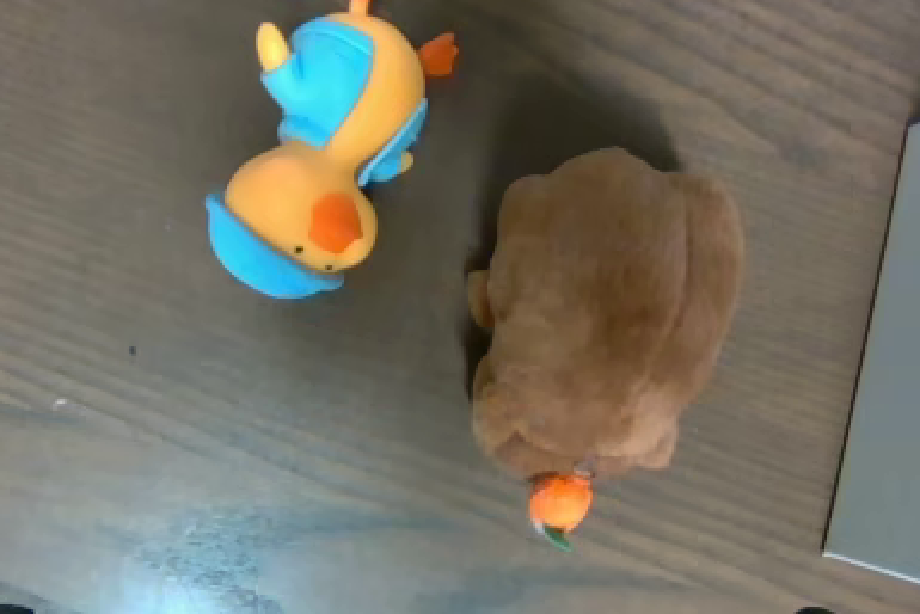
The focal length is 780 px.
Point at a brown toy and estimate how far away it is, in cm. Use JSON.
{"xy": [600, 295], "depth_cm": 22.6}
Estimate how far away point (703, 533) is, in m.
0.31
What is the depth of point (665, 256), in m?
0.22
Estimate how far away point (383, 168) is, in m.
0.28
